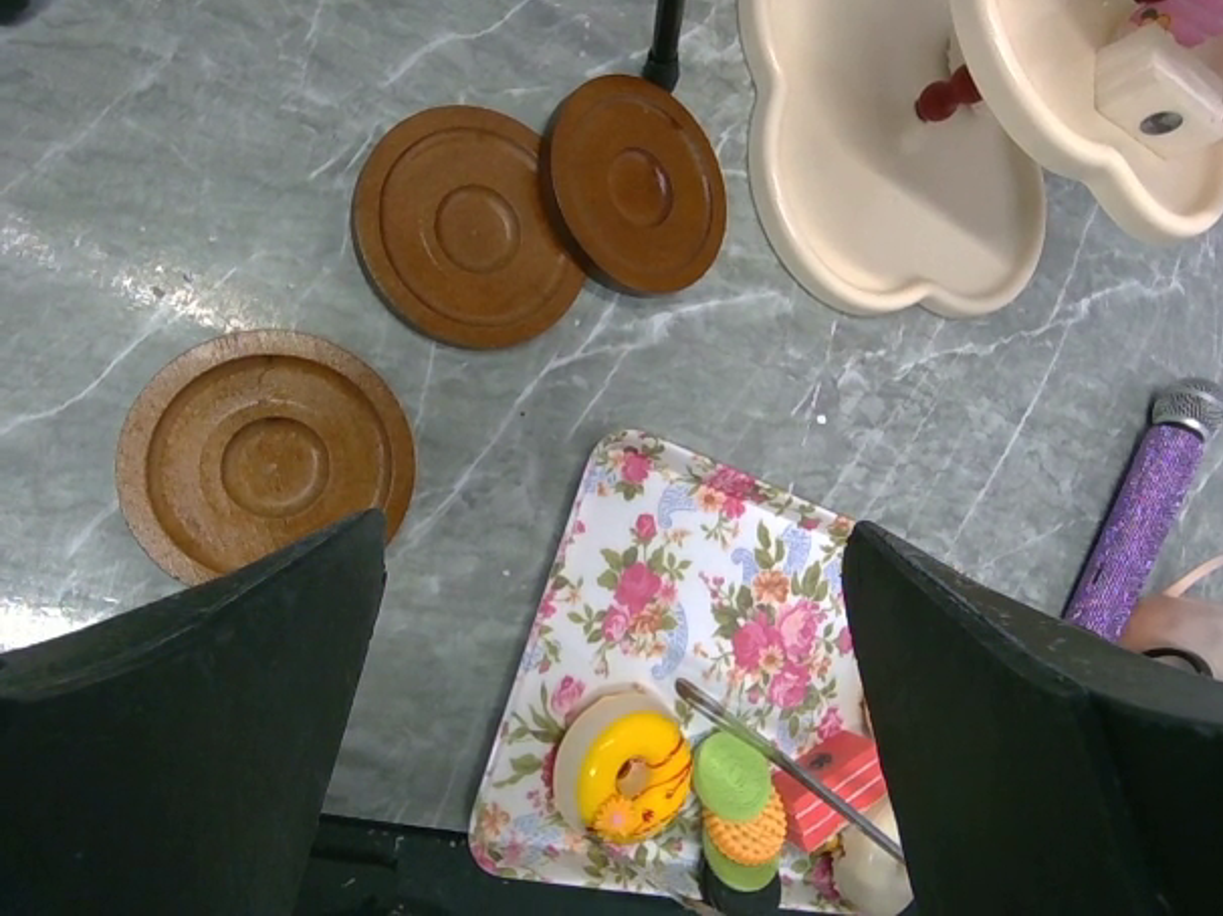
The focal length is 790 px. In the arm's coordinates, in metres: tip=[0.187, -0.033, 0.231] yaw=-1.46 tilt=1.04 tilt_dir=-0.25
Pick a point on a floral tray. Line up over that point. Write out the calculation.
Floral tray: at (693, 571)
Where the gripper would land: (372, 499)
Error right in the picture ≈ 0.167 m
Error up in the picture ≈ -0.038 m
Picture right, in the arm's axes = (cos(yaw), sin(yaw)) = (cos(-1.46), sin(-1.46)) = (0.111, -0.994)
Picture up, in the arm's axes = (-sin(yaw), cos(yaw)) = (0.994, 0.111)
Move = error right × picture right + error up × picture up = 0.167 × (0.111, -0.994) + (-0.038) × (0.994, 0.111) = (-0.019, -0.170) m
Goal = tip + move = (0.187, -0.033) + (-0.019, -0.170) = (0.168, -0.203) m
Length of the move = √((-0.019)² + (-0.170)²) = 0.171 m
Already lined up (within 0.02 m)? 0.171 ≥ 0.02, so no
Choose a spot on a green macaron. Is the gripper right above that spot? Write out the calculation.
Green macaron: at (733, 775)
Where the gripper would land: (372, 499)
Error right in the picture ≈ 0.181 m
Error up in the picture ≈ -0.142 m
Picture right, in the arm's axes = (cos(yaw), sin(yaw)) = (cos(-1.46), sin(-1.46)) = (0.111, -0.994)
Picture up, in the arm's axes = (-sin(yaw), cos(yaw)) = (0.994, 0.111)
Move = error right × picture right + error up × picture up = 0.181 × (0.111, -0.994) + (-0.142) × (0.994, 0.111) = (-0.121, -0.196) m
Goal = tip + move = (0.187, -0.033) + (-0.121, -0.196) = (0.066, -0.229) m
Length of the move = √((-0.121)² + (-0.196)²) = 0.230 m
Lined up (within 0.02 m)? 0.230 ≥ 0.02, so no
